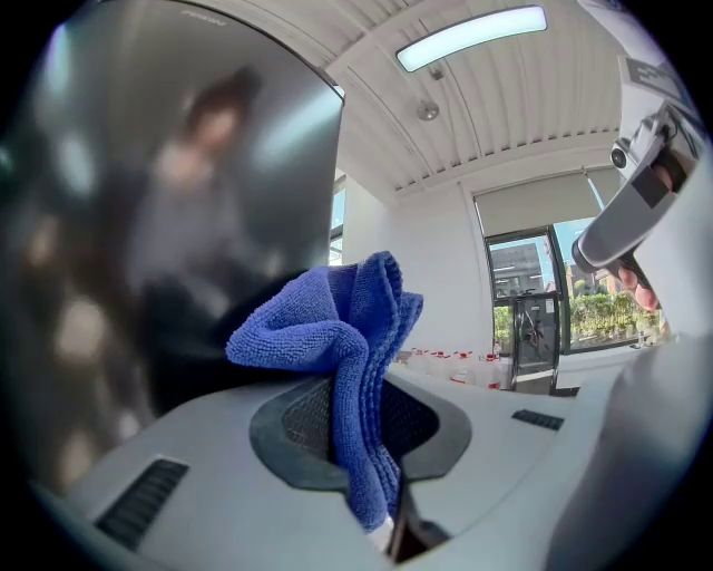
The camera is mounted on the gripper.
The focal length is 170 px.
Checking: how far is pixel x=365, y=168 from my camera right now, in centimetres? About 203.1 centimetres.
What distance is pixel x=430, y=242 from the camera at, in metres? About 2.218 metres.
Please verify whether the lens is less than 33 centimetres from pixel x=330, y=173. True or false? True.
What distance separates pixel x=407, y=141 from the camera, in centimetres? About 166.2 centimetres.
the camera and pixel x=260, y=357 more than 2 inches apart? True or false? True.
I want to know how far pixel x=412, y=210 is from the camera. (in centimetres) About 246.6 centimetres.
